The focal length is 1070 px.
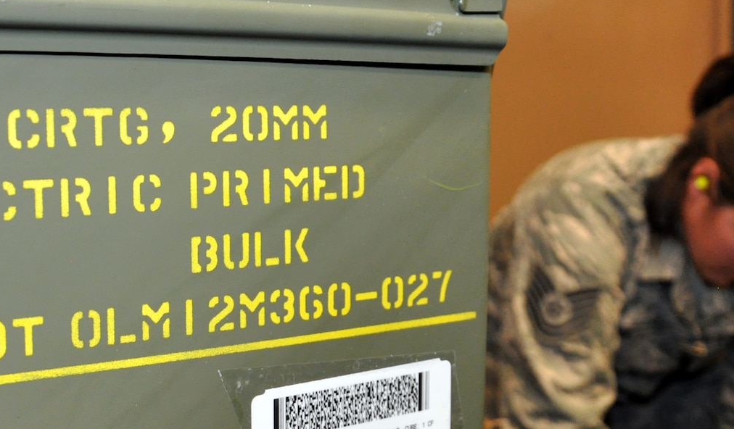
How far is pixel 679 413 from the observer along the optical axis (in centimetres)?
206

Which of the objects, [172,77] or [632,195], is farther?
[632,195]

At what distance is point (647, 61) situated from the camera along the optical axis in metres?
2.42

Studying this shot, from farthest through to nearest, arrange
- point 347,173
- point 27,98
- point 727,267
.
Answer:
point 727,267 → point 347,173 → point 27,98

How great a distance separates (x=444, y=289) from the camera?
714mm

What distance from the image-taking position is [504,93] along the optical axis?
6.85ft

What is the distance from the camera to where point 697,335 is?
186cm

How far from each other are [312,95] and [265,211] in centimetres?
8

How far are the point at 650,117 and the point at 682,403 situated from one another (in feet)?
2.30

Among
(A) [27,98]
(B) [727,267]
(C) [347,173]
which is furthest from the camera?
(B) [727,267]

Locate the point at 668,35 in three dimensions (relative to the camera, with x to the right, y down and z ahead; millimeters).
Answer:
(666, -399, 2480)

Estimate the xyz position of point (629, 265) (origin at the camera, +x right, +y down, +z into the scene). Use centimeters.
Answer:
(42, 8, 176)

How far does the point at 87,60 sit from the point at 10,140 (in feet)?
0.20

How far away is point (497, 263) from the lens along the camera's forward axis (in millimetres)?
1894

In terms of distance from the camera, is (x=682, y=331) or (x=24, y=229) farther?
(x=682, y=331)

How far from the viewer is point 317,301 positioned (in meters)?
0.66

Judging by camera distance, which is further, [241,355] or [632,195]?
[632,195]

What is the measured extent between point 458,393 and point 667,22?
1.93 meters

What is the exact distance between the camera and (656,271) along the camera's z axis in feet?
5.78

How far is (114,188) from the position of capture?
1.89ft

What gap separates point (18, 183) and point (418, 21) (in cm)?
27

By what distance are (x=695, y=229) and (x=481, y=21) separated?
1.08 m

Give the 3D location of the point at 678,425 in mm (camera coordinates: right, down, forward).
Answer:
(575, 393, 2057)
